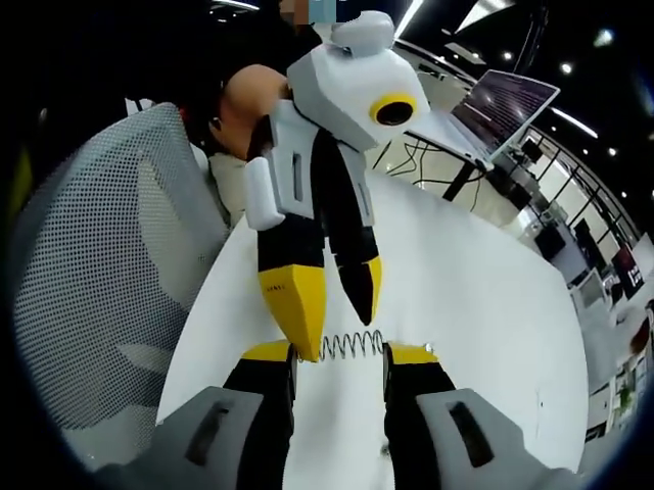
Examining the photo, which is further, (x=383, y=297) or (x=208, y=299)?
(x=383, y=297)

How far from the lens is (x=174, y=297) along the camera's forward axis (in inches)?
6.97

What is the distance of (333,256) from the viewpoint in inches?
10.54

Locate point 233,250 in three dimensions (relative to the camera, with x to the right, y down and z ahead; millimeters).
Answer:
(-119, 2, 232)

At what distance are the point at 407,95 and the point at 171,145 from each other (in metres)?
0.198

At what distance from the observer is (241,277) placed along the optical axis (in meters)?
0.216

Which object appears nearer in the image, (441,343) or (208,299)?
(208,299)

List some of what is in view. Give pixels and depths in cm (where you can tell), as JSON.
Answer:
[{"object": "mesh chair", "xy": [103, 256]}, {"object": "spring", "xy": [353, 346], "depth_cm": 20.3}]

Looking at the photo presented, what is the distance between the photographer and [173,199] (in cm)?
16.3

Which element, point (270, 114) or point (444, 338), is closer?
point (270, 114)

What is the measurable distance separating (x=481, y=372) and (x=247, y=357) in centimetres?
30.1

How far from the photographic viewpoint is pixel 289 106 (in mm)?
92

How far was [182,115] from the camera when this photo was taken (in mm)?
136

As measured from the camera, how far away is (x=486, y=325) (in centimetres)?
26.8

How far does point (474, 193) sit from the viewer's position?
8.920 ft

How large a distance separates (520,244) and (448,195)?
11.99 inches

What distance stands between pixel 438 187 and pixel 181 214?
2342mm

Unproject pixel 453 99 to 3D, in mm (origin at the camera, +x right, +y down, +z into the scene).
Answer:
(2805, -3574, 3673)
